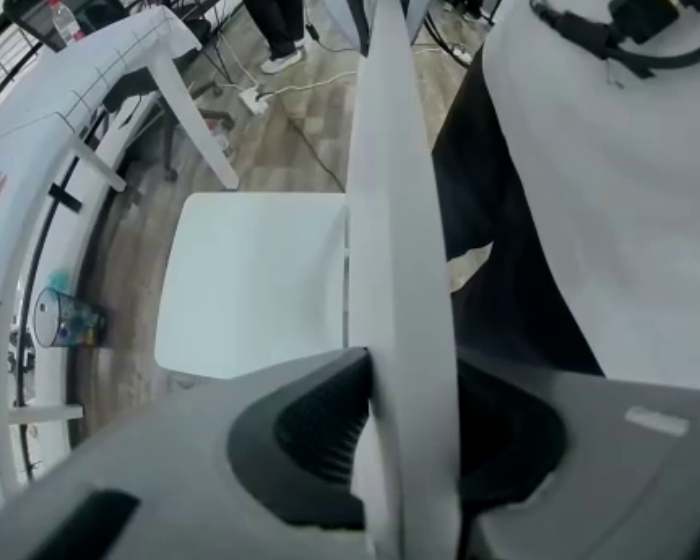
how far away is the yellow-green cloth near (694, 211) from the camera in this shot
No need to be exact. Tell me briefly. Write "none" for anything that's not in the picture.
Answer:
none
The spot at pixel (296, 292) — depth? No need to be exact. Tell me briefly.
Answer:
Depth: 475 millimeters.
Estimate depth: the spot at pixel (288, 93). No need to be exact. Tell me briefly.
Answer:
Approximately 1146 millimeters.
